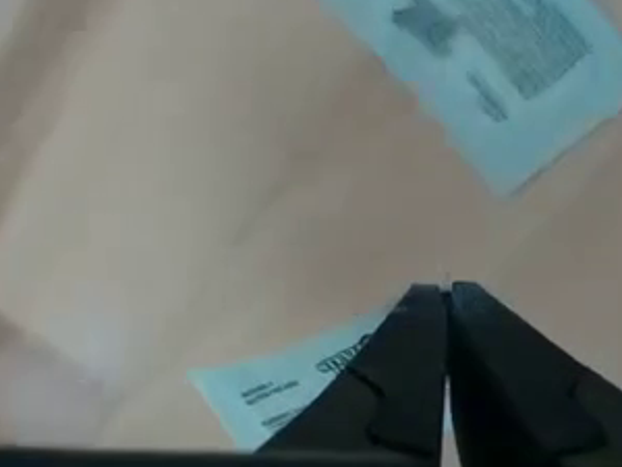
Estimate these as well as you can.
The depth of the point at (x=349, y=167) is 0.133 m.
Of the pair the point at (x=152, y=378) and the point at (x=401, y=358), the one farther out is the point at (x=152, y=378).
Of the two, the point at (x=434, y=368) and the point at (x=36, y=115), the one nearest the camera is the point at (x=434, y=368).
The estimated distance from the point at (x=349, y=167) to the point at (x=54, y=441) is 0.106 m.
